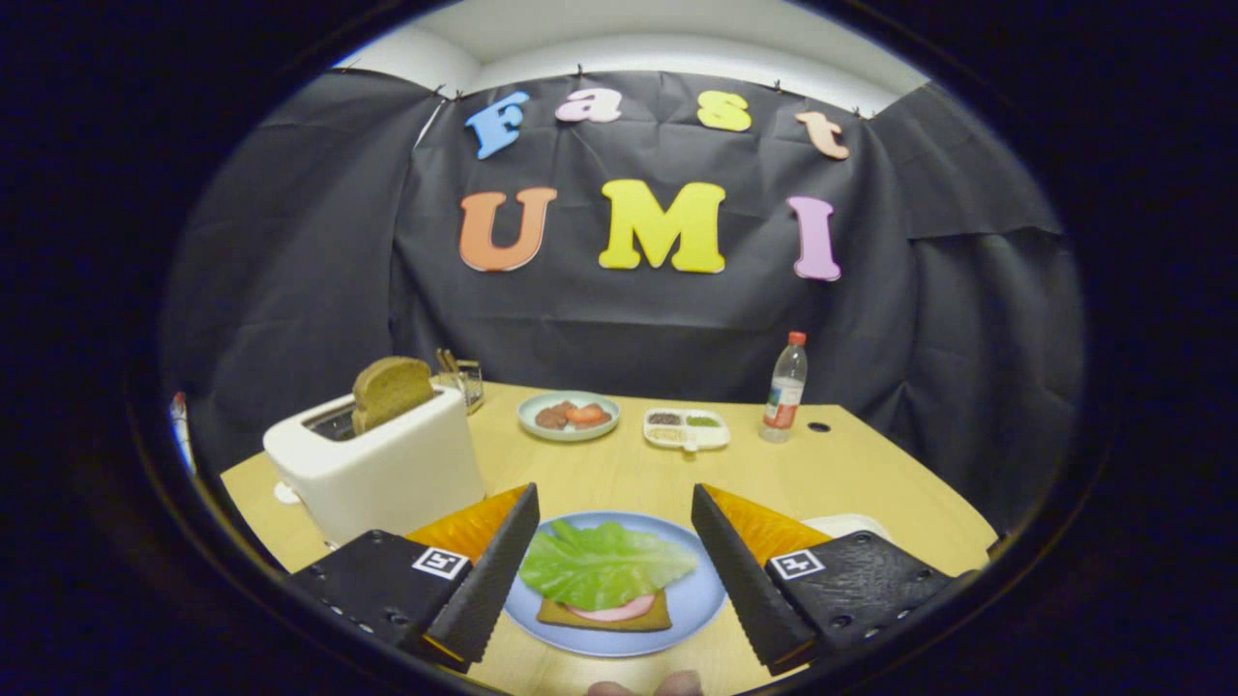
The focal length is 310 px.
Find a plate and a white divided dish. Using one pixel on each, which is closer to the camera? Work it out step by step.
Plate: pixel (547, 399), depth: about 69.6 cm
White divided dish: pixel (677, 433), depth: about 56.9 cm
Depths: 56.9 < 69.6
Closer: white divided dish
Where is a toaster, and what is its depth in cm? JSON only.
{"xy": [384, 479], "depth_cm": 16.2}
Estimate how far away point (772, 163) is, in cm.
75.3
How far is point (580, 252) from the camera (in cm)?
87.8
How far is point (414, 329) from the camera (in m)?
0.91
